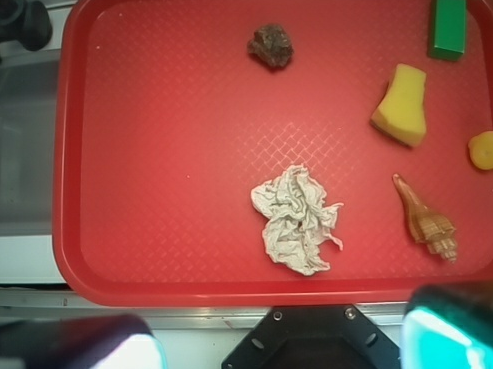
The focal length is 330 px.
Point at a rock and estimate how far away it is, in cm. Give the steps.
Position in the image: (271, 44)
Endpoints: (254, 33), (291, 58)
Apparent size = √((291 − 254)² + (58 − 33)²) = 45 px
Real size ≈ 4.1 cm
Depth = focal length × real size ÷ apparent size = 330 × 4.1 ÷ 45 = 30.1 cm
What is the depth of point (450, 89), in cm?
30.7
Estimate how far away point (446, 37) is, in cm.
29.7
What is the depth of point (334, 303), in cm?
28.0
